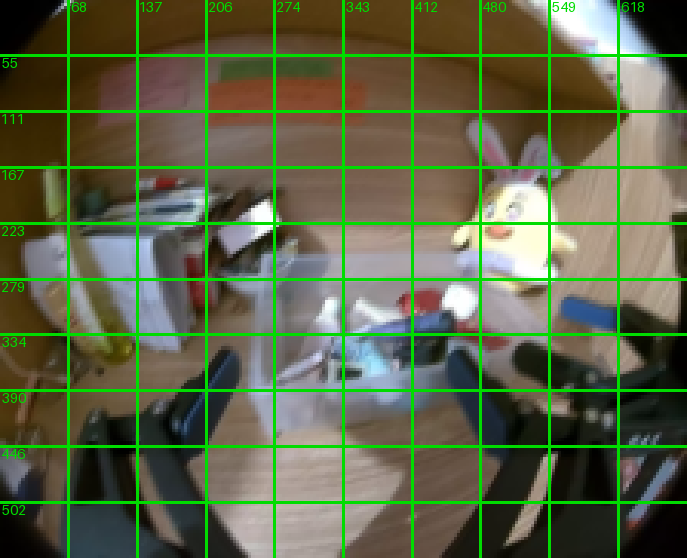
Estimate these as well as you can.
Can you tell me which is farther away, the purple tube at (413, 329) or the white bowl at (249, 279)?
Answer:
white bowl
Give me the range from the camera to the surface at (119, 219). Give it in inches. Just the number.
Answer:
7.6
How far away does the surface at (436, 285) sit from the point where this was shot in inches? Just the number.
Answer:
13.2
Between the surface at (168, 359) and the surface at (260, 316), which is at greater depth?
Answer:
surface at (168, 359)
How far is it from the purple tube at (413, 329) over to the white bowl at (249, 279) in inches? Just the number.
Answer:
7.0
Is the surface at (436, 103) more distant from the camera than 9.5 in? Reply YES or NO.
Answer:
YES
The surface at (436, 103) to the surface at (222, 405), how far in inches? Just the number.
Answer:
16.7
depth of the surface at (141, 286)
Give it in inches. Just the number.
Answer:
7.5
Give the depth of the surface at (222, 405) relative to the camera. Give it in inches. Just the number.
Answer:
3.2
